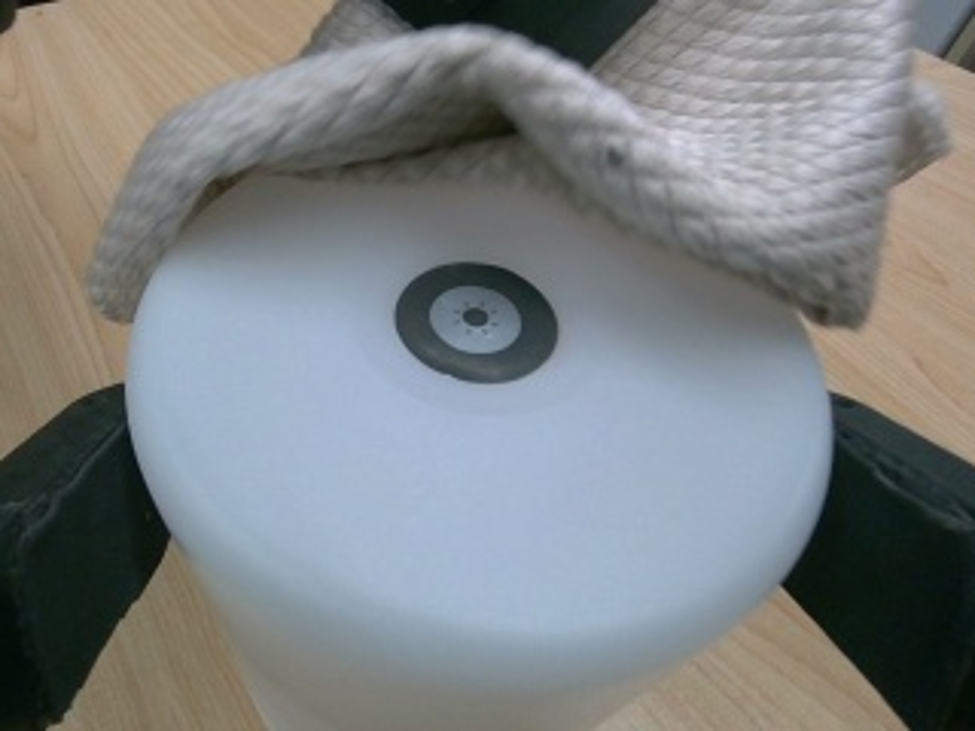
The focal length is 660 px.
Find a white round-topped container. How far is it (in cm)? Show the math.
Location: (470, 470)
Edges: (135, 453), (833, 453)
Span in the image = 833 − 135 = 698 px
Physical span ≈ 7.2 cm
Distance from the camera = focal length × physical span ÷ span in the image = 660 × 7.2 ÷ 698 = 6.8 cm
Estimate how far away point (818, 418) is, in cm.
7.0
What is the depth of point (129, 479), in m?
0.08
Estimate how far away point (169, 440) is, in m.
0.07
